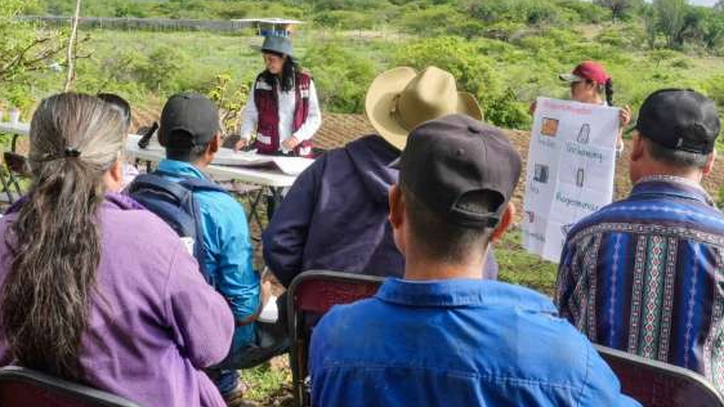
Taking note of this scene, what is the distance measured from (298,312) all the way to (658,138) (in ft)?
3.57

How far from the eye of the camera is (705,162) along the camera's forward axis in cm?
215

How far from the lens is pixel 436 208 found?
1296 mm

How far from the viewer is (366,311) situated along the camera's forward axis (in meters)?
1.32

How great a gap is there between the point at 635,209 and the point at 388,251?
83 cm

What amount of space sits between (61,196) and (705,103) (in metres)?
1.59

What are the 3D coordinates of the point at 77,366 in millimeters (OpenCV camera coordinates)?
(-587, 337, 1691)

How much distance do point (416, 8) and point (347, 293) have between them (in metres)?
63.7

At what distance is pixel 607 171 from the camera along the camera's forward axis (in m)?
4.53

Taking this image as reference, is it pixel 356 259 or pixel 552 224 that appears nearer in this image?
pixel 356 259

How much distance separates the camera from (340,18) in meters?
58.3

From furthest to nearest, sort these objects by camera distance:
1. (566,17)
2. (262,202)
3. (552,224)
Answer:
(566,17) → (262,202) → (552,224)

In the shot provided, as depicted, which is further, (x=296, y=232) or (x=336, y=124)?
(x=336, y=124)

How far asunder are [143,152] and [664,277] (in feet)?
12.8

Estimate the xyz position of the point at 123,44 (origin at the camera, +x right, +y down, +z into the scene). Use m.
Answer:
(-9.21, -6.14, 31.60)

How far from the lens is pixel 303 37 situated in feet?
143

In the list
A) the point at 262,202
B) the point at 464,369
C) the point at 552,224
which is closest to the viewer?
the point at 464,369

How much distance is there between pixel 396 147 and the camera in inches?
103

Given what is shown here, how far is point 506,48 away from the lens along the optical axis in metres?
39.0

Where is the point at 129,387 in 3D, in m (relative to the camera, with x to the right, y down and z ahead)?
(-0.50, 0.39, 1.75)

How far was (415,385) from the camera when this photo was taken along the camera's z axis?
4.10 feet

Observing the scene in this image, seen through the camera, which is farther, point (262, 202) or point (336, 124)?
point (336, 124)

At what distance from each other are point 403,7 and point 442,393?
6806cm
